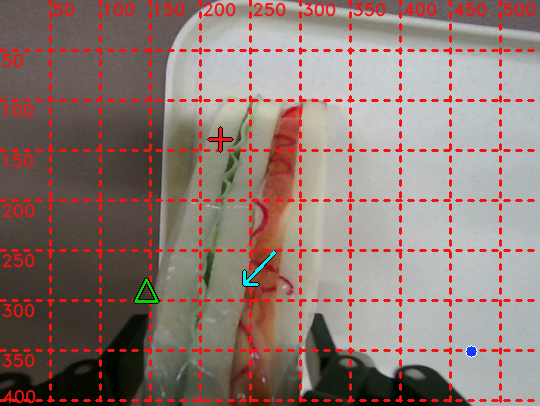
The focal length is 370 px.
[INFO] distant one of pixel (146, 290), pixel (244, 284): Pixel (146, 290)
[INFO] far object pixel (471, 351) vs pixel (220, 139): Pixel (471, 351)
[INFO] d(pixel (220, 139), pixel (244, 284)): 0.064 metres
